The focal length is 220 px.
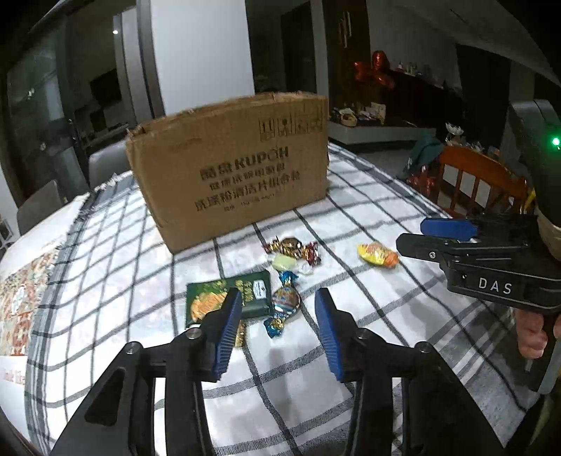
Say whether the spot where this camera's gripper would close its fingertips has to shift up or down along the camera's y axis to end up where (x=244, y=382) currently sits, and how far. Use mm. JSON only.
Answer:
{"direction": "down", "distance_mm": 78}

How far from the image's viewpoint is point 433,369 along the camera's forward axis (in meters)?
0.049

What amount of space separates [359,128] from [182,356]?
2.490 metres

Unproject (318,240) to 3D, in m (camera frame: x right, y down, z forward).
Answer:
(0.048, 0.002, 0.255)

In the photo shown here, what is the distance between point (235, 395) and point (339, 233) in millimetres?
212

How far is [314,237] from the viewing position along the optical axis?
0.846 ft

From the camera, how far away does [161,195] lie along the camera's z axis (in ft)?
0.657

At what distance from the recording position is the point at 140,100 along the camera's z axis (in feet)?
3.309

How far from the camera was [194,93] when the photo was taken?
1.043m

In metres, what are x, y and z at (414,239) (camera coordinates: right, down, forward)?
(0.104, 0.000, 0.140)

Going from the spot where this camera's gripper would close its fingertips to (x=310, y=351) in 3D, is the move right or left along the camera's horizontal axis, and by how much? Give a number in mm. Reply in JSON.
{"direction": "right", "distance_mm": 27}

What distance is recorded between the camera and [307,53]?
2020 mm

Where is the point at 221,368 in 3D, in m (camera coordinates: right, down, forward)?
(-0.021, 0.048, 0.068)

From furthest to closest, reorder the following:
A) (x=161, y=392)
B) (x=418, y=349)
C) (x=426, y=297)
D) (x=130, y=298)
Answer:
(x=130, y=298), (x=426, y=297), (x=161, y=392), (x=418, y=349)

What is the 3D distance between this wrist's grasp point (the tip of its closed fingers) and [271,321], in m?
0.057

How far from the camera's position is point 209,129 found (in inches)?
7.18

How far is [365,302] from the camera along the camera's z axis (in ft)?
0.609

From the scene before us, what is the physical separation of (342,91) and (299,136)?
8.286 feet

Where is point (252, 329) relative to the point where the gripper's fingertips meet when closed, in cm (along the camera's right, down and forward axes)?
(-2.2, 4.4, 4.6)

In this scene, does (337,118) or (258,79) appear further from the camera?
(258,79)

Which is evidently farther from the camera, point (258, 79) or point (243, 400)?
point (258, 79)

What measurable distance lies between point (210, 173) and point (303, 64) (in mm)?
3086

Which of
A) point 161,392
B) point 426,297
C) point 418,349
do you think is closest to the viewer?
point 418,349

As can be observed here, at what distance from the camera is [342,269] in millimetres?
218

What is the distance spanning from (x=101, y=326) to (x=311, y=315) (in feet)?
0.783

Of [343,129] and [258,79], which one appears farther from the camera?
[258,79]

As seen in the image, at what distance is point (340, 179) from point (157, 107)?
4.233ft
